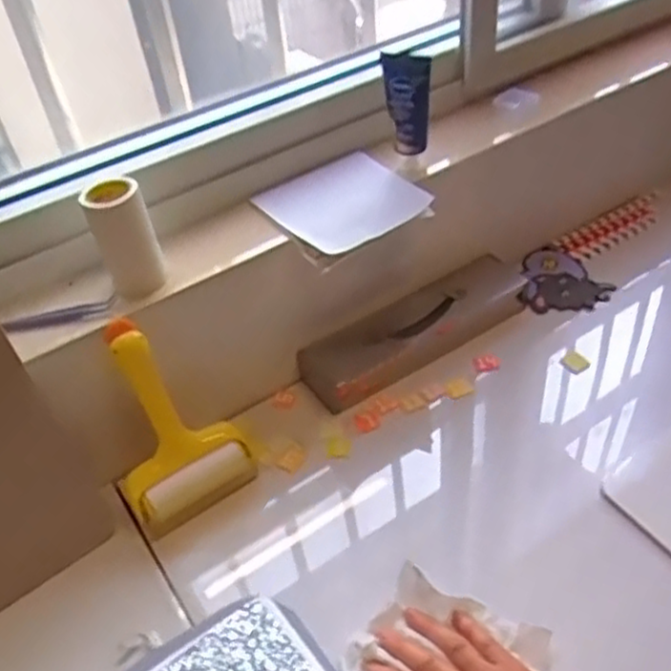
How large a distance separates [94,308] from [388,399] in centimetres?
33.7

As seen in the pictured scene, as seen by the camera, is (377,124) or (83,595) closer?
(83,595)

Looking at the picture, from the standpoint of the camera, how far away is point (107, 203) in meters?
0.64

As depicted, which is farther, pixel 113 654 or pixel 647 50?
pixel 647 50

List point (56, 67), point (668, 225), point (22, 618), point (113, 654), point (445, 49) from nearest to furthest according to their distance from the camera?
point (113, 654), point (22, 618), point (56, 67), point (445, 49), point (668, 225)

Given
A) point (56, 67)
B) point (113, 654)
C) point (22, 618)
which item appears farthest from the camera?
point (56, 67)

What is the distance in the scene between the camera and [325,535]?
1794 millimetres

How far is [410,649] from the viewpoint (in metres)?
0.60

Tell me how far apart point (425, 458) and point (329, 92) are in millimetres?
1121

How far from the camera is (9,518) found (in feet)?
2.26

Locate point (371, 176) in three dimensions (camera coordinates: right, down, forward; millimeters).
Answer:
(41, -179, 812)

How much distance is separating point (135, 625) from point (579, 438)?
1699 mm

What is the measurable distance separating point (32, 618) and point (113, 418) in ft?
0.67

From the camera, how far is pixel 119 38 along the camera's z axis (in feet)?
2.50

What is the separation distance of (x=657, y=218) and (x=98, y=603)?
896mm

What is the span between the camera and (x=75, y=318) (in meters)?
0.67

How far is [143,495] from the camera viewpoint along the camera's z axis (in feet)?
2.30

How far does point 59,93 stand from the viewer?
2.529ft

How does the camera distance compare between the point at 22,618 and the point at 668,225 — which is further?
the point at 668,225

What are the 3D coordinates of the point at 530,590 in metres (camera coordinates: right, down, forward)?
(0.531, 0.695, 1.956)

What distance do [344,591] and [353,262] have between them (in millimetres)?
1388

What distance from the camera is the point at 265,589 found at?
1824 millimetres

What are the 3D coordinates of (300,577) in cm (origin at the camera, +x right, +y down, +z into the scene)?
(-9.1, 62.5, 185.7)
